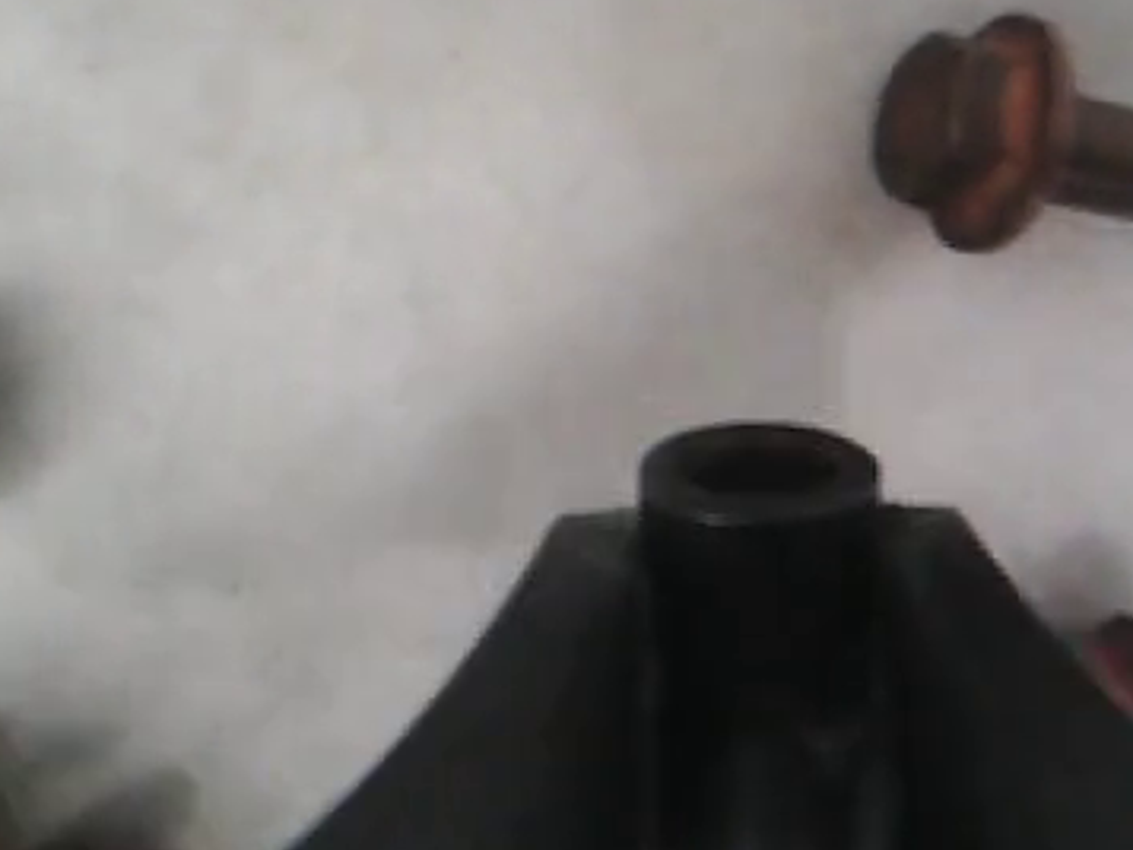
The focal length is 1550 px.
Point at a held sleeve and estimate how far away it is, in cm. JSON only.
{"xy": [763, 762], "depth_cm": 10.2}
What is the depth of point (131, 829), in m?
0.121
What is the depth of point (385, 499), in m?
0.120
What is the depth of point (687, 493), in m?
0.106
